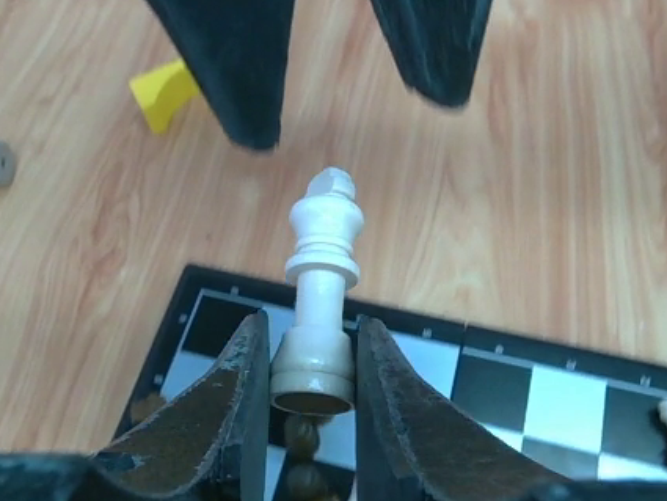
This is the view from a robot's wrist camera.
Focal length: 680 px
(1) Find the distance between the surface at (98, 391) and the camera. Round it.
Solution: ~13 inches
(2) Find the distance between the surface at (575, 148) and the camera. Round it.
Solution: ~15 inches
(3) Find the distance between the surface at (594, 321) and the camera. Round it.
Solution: ~13 inches
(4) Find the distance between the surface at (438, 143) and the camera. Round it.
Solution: ~15 inches
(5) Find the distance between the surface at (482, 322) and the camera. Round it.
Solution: ~13 inches
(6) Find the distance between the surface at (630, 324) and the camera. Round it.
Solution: ~13 inches
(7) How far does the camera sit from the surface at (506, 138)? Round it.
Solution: ~15 inches
